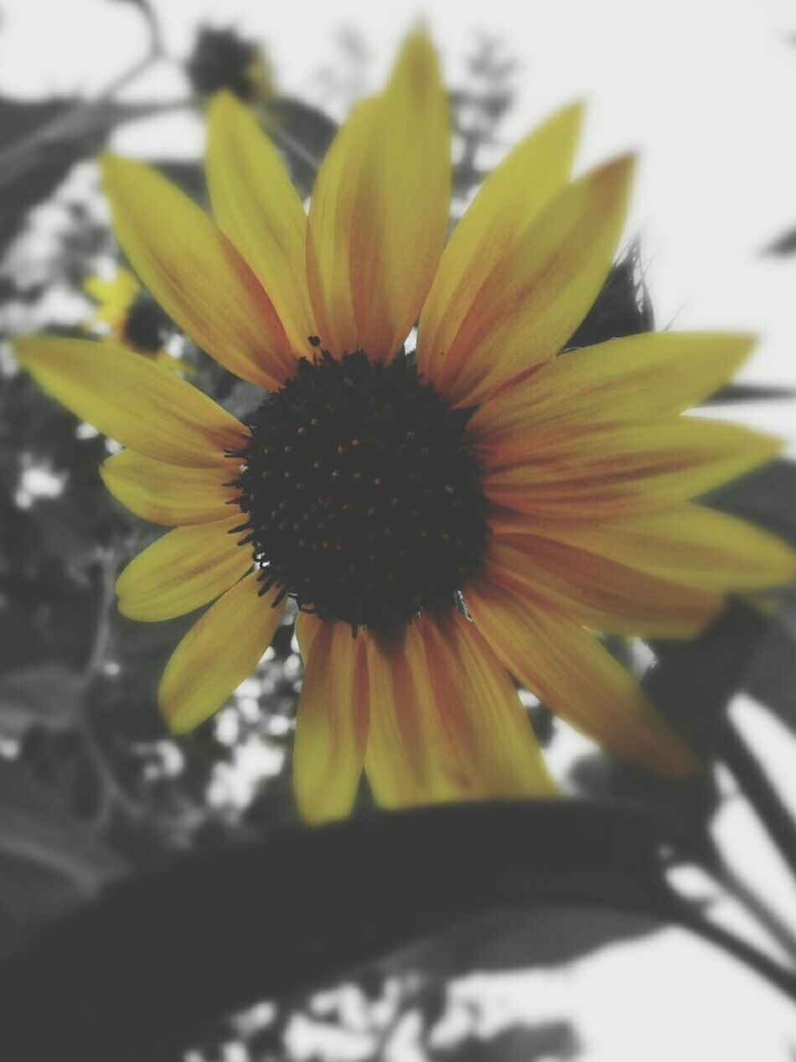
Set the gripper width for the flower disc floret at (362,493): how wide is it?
Approximately 0.037 m

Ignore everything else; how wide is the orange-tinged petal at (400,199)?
Approximately 0.013 m

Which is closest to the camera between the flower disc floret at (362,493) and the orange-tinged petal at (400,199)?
The orange-tinged petal

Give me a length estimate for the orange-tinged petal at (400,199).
Approximately 0.045 m

